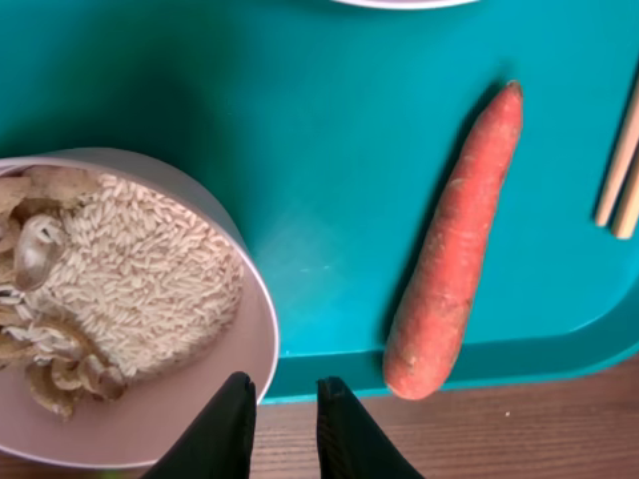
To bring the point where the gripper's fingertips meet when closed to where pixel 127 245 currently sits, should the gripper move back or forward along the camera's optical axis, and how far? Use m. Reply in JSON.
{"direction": "forward", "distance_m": 0.050}

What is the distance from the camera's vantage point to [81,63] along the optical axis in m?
0.131

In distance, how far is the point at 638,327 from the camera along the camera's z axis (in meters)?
0.210

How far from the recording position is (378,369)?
0.204 m

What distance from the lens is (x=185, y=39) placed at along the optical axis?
13.3 centimetres

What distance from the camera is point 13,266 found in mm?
131

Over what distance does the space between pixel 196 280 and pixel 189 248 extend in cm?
1.3

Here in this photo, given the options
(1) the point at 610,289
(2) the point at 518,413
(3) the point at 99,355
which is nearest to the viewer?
(3) the point at 99,355

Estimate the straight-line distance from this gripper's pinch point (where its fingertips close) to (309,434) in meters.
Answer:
0.160

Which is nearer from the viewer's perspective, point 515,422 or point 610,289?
point 610,289

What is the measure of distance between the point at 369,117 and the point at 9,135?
123 millimetres

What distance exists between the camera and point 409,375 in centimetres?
17.9

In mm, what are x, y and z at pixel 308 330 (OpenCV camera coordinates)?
(-5, 41, 196)

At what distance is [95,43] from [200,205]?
0.067m

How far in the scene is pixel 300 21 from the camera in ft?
0.445

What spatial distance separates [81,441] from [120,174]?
108 mm

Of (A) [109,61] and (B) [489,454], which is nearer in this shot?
(A) [109,61]

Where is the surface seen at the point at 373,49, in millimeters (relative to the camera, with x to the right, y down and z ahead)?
(17, -62, 143)

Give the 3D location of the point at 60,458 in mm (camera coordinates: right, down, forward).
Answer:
(-93, 78, 147)

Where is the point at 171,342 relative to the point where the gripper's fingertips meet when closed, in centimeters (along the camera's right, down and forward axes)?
(-5.0, 0.6, 7.1)

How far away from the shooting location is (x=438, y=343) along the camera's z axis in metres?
0.172

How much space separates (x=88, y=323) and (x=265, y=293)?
0.072m

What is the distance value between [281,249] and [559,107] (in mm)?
115

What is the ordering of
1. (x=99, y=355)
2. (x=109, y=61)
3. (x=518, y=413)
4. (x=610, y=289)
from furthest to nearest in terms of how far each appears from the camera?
(x=518, y=413), (x=610, y=289), (x=99, y=355), (x=109, y=61)

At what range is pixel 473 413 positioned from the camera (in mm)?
247

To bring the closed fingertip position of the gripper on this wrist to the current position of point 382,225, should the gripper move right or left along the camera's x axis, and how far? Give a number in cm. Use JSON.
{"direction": "right", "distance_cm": 3.3}

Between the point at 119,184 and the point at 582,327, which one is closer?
the point at 119,184
